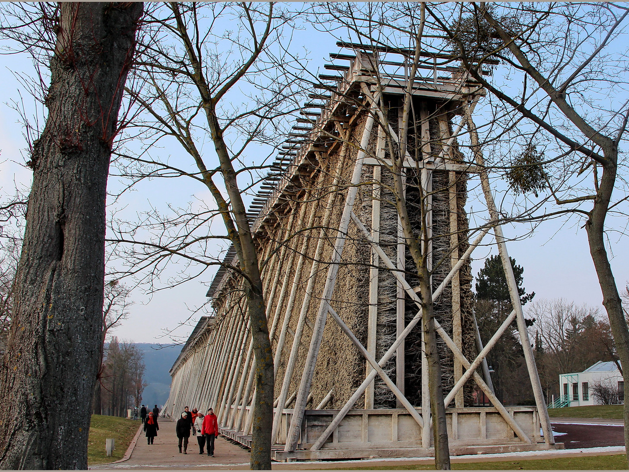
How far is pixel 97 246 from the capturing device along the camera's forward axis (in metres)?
4.44

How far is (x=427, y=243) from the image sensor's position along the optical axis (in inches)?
305

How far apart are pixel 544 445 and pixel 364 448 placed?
13.1 feet

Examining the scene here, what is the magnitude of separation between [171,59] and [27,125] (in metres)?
3.29

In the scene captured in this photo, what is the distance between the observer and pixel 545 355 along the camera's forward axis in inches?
2182

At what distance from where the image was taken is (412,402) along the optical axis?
541 inches

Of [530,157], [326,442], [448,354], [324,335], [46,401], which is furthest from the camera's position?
[324,335]

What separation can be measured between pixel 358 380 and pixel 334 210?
19.2 feet

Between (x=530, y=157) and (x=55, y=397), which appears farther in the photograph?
(x=530, y=157)

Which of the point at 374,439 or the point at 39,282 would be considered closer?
the point at 39,282

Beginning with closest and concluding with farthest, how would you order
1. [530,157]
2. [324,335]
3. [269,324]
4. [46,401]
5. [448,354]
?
[46,401] → [530,157] → [448,354] → [324,335] → [269,324]

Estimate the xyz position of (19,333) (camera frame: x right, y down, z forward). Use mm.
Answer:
(-2123, 699, 4102)

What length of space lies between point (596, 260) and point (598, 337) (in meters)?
45.2

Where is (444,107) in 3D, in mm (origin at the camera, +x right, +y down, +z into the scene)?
(3263, -3227, 14080)

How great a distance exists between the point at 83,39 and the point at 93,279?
194cm

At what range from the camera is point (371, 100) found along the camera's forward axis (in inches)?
379

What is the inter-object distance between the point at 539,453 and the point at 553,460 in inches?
57.7

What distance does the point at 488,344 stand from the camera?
38.9ft

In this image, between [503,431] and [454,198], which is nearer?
[503,431]

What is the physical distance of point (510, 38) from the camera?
7154 mm

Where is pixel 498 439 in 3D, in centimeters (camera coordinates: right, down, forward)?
(389, 431, 1185)

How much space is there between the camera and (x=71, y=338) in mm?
4141

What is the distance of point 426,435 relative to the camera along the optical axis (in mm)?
11507
